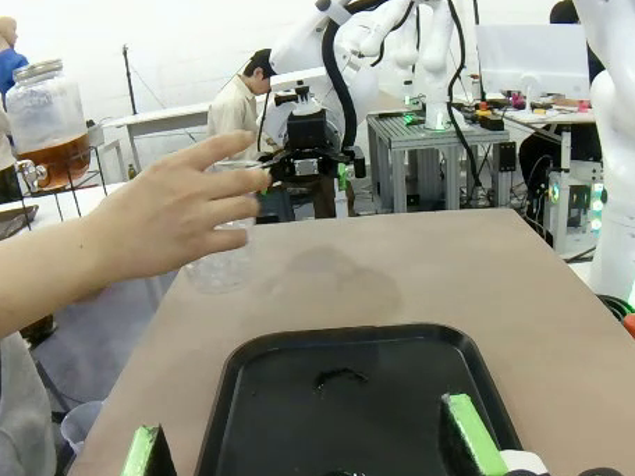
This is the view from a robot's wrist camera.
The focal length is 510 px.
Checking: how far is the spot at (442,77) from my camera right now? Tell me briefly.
Estimated at 220.9 centimetres.
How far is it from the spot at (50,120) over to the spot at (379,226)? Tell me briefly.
roughly 66.9 centimetres
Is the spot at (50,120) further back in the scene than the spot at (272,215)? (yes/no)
no
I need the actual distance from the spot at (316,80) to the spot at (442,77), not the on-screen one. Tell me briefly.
Straight line: 173.1 centimetres.
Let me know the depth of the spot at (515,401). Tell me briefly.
Maybe 43.7 centimetres.
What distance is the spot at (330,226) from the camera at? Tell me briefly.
About 89.1 centimetres.
